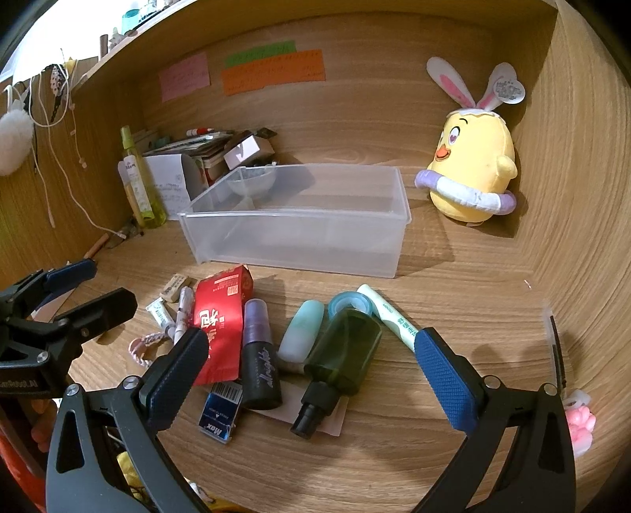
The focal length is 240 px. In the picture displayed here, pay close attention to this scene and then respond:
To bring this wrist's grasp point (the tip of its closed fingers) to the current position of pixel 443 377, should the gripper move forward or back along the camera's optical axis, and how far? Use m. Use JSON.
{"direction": "back", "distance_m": 0.054}

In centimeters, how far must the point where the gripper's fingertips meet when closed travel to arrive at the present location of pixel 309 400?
4.7

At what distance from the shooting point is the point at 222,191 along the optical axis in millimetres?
334

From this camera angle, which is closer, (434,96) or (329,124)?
(434,96)

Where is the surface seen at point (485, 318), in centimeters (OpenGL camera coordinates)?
(17.2, -5.5, -19.0)

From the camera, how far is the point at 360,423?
14.0 centimetres

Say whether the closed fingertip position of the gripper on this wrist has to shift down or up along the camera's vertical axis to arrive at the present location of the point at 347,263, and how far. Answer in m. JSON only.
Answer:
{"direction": "up", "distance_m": 0.036}

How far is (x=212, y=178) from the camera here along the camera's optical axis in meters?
0.41

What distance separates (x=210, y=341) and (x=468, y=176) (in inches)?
13.29

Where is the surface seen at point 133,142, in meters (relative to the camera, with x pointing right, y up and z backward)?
(-0.328, 0.222, -0.321)

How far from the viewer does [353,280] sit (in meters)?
0.26

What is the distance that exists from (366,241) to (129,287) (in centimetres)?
32.7

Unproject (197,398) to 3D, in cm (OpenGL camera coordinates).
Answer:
(-9.2, -11.1, -16.1)

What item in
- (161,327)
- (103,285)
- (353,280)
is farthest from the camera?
(103,285)

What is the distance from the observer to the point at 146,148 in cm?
41.2

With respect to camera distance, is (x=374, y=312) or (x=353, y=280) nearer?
(x=374, y=312)

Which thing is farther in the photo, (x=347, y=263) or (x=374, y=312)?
(x=347, y=263)

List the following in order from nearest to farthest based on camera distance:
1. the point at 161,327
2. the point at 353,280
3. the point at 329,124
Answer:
the point at 161,327
the point at 353,280
the point at 329,124

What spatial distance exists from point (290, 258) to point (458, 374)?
8.60 inches

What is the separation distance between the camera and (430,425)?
0.419ft

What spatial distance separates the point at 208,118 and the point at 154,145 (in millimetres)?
153

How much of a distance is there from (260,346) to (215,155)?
0.38 meters

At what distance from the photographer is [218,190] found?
1.063 ft

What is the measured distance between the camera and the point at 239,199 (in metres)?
0.38

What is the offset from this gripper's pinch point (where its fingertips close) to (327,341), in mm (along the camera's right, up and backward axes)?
(10, -17, -31)

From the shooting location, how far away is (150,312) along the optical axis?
9.17 inches

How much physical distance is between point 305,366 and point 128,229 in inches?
19.79
